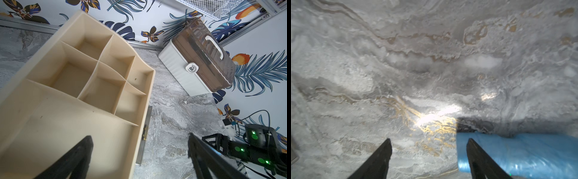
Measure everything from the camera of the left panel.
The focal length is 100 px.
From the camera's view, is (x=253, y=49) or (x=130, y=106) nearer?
(x=130, y=106)

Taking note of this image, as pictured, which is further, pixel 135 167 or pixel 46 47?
pixel 135 167

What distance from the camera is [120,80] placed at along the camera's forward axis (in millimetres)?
171

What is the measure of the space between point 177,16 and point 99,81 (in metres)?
0.499

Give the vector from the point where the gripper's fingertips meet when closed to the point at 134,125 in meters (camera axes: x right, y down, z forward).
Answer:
(-0.013, 0.016, 0.079)

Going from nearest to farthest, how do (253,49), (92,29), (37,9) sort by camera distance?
(92,29) → (37,9) → (253,49)

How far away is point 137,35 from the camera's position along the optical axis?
0.555 m

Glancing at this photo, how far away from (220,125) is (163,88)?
0.475 meters

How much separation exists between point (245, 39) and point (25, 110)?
97.8 cm

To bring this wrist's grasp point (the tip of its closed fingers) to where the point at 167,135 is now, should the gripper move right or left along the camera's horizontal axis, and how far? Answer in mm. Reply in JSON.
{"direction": "right", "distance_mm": 123}

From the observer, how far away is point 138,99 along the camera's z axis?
20.0cm

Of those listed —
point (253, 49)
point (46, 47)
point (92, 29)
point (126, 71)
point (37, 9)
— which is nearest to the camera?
point (46, 47)

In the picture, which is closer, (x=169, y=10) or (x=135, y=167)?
(x=135, y=167)

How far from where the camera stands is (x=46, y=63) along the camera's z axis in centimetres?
11.9

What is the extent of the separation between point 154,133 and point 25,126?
403mm

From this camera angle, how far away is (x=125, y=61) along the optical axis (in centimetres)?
20.5

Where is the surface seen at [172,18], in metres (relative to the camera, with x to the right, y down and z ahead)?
(0.154, -0.304, 0.487)

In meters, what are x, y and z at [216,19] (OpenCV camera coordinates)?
(0.253, -0.206, 0.336)

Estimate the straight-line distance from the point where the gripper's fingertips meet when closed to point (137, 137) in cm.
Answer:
7.1

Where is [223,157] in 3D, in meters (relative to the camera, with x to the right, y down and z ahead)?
(0.451, 0.376, 0.550)

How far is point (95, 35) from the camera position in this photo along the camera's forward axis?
6.85 inches

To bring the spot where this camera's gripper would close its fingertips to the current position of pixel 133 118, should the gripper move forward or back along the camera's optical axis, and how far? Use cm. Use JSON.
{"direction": "forward", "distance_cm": 8.9}

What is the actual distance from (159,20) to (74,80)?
47.6cm

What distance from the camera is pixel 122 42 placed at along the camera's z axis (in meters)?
0.172

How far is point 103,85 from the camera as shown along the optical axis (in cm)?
17.9

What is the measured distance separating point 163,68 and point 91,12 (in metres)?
0.419

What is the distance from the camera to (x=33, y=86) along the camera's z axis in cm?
11.2
